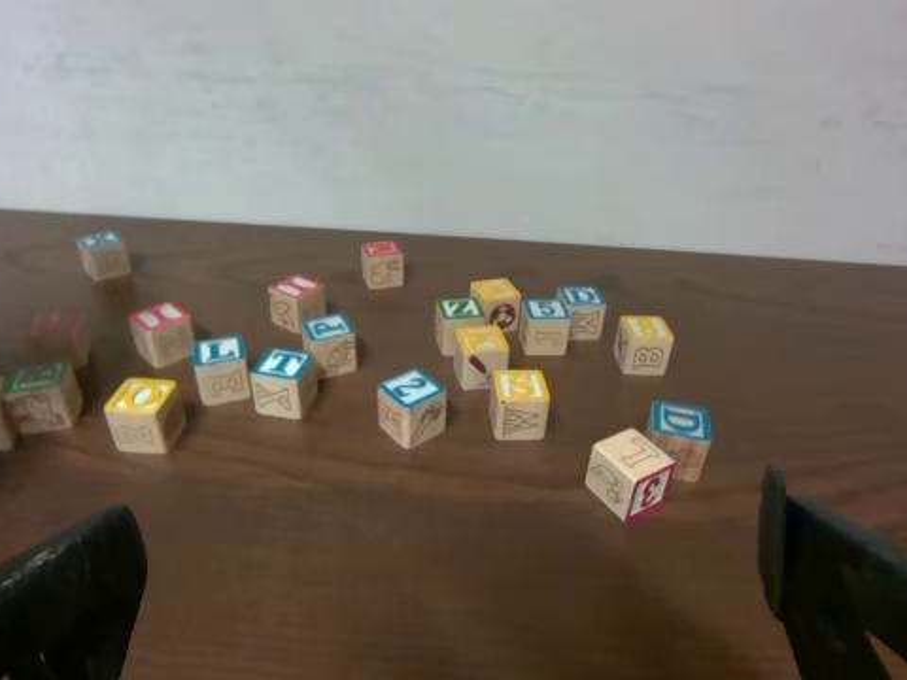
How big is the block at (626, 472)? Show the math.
True size: about 4.3 cm
Edge pixels: (594, 447), (661, 500)
Size in pixels = sqrt((661 - 594)^2 + (500 - 447)^2) = 85 px
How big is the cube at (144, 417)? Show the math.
True size: about 4.1 cm
Edge pixels: (144, 378), (144, 452)
Size in pixels = 452 - 378 = 74 px
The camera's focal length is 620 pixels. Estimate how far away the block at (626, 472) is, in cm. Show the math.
Distance = focal length * true size / size in pixels = 620 * 4.3 / 85 = 31.4 cm
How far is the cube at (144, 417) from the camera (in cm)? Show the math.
Distance = focal length * true size / size in pixels = 620 * 4.1 / 74 = 34.4 cm
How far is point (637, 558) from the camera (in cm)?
28.8
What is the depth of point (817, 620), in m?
0.085
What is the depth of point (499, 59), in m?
0.526
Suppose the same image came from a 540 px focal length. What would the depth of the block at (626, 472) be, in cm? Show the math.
Distance = focal length * true size / size in pixels = 540 * 4.3 / 85 = 27.3 cm
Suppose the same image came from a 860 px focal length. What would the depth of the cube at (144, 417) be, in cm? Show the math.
Distance = focal length * true size / size in pixels = 860 * 4.1 / 74 = 47.6 cm
